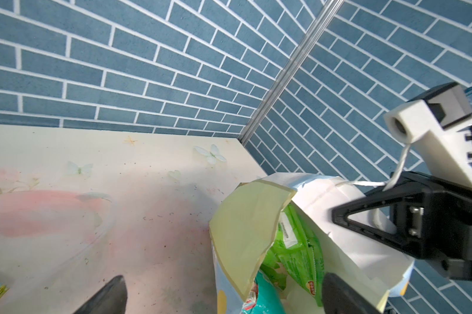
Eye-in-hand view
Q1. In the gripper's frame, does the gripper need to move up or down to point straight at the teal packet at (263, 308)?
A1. Down

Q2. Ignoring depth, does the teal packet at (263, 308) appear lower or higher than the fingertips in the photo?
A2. Lower

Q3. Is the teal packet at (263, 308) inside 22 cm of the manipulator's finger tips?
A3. No

